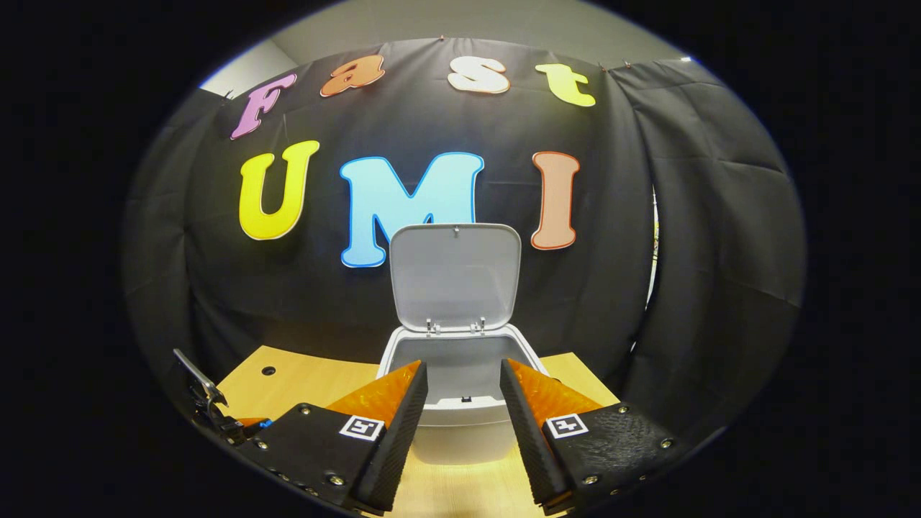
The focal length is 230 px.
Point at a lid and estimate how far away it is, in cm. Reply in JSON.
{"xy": [455, 260], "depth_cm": 32.7}
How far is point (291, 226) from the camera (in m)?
0.445
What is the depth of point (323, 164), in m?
0.440
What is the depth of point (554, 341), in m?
0.663
